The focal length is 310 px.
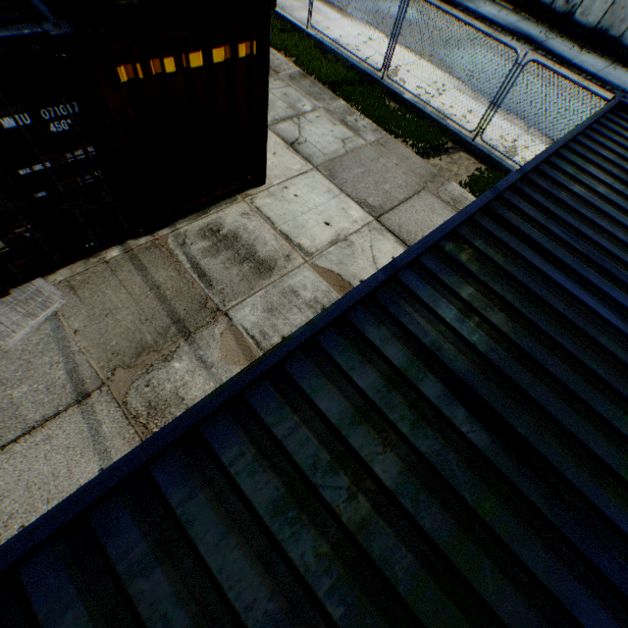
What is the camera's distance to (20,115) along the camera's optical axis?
11.8ft

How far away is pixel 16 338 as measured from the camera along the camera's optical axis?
4.62 meters

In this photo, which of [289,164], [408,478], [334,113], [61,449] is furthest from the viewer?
[334,113]

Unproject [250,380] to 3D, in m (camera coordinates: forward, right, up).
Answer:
(1.82, -0.37, -0.38)

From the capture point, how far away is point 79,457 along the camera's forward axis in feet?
13.2

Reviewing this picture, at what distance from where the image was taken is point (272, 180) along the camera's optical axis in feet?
23.6

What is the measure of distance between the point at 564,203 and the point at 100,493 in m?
4.67

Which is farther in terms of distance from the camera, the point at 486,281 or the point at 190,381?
the point at 190,381

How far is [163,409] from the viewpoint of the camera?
14.6ft

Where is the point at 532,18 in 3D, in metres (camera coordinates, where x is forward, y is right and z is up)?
(16.48, 11.46, 15.53)

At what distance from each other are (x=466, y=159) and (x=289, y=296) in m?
7.38

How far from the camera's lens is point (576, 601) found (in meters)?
1.63

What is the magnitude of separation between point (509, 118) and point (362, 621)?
13.7 meters

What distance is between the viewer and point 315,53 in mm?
10734

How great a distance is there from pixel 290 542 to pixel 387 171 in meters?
8.30

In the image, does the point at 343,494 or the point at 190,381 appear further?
the point at 190,381

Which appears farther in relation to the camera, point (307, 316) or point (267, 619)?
point (307, 316)

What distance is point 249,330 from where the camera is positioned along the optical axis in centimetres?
527

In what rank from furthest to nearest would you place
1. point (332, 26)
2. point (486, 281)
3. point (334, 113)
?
point (332, 26) → point (334, 113) → point (486, 281)

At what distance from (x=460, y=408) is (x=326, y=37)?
13.8m

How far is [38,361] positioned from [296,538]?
4872mm

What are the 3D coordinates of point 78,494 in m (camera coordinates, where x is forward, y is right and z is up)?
(1.44, -1.08, -0.82)

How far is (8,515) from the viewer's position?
3641mm
